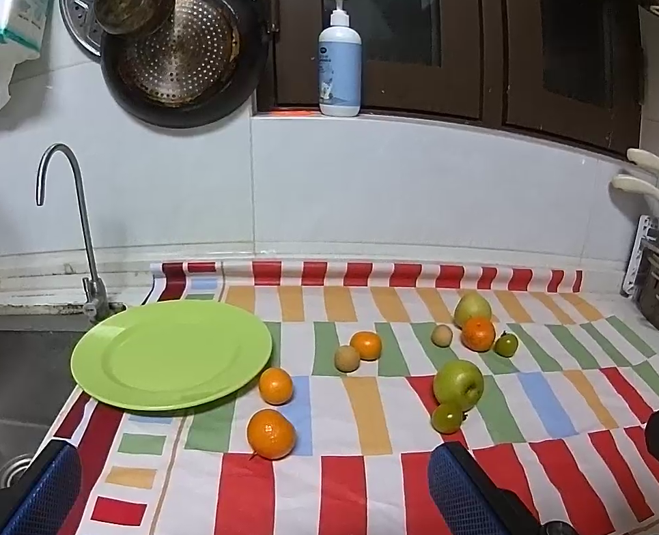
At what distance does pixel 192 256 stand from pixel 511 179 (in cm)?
51.1

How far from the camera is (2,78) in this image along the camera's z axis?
41.4cm

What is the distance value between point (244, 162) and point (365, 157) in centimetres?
16.9

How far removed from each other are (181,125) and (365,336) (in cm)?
36.8

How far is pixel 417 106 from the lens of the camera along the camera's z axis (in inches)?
24.83

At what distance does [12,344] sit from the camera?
1.608 ft

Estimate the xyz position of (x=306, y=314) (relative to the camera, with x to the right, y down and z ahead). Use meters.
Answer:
(-0.029, 0.061, 0.539)

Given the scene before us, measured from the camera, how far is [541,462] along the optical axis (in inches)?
12.33

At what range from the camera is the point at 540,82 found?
62.3 cm

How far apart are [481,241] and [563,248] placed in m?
0.175

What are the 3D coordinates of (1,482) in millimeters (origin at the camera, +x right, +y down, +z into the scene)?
(-489, 316, 426)

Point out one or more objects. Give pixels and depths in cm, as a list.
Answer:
- empty green plate [171, 356]: 42.3 cm
- green apple [458, 385]: 36.1 cm
- striped cloth [328, 516]: 25.9 cm
- pale apple [473, 308]: 50.8 cm

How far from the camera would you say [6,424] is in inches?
20.98

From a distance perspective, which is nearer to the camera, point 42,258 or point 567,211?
point 42,258

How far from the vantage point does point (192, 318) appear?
492mm

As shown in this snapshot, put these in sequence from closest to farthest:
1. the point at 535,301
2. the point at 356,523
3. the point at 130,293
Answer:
the point at 356,523, the point at 130,293, the point at 535,301

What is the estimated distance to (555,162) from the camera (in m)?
0.613

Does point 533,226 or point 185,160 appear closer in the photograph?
point 185,160
